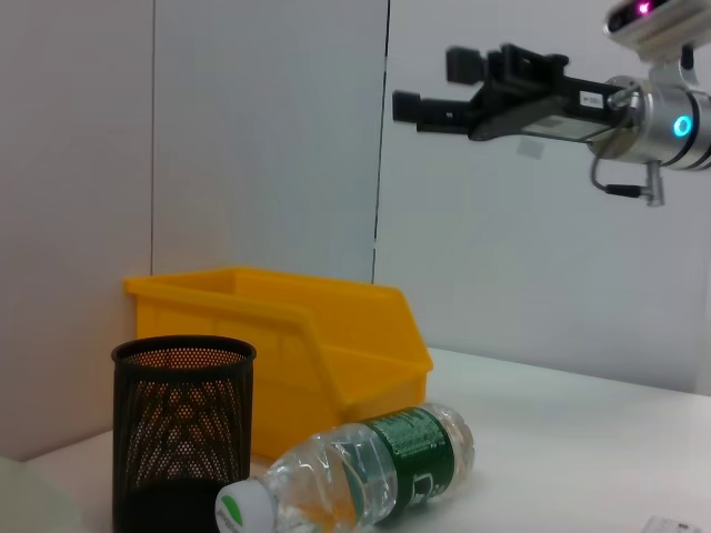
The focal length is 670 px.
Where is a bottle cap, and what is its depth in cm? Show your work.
Pixel: (242, 505)
Endpoints: (216, 506), (273, 506)
Span in the image = 273 - 216 = 57 px
Physical span ≈ 3.1 cm
Distance = focal length · physical span / span in the image = 670 · 3.1 / 57 = 36.4 cm
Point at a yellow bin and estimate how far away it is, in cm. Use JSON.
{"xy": [344, 358], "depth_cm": 58.8}
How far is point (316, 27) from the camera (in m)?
0.738
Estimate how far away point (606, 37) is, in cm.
75.6
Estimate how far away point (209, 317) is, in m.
0.507
